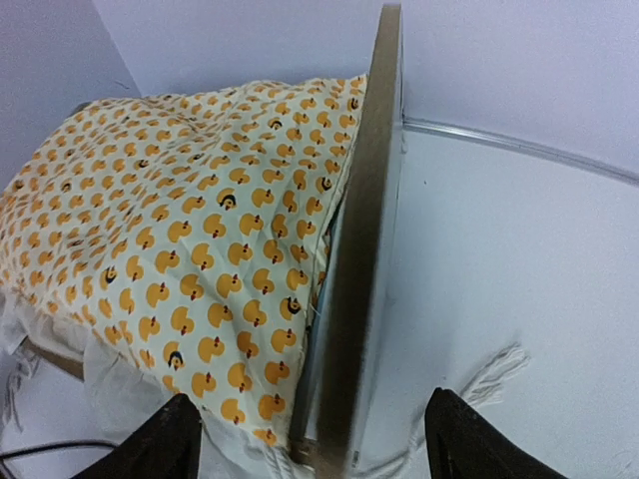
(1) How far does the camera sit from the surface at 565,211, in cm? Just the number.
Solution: 37.0
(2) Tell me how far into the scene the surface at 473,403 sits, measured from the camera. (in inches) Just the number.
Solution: 11.0
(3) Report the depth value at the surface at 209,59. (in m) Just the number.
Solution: 0.559
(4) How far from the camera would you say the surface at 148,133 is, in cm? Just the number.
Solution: 33.8
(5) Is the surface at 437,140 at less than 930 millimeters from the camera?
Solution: yes
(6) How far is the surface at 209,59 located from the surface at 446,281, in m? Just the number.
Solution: 0.552
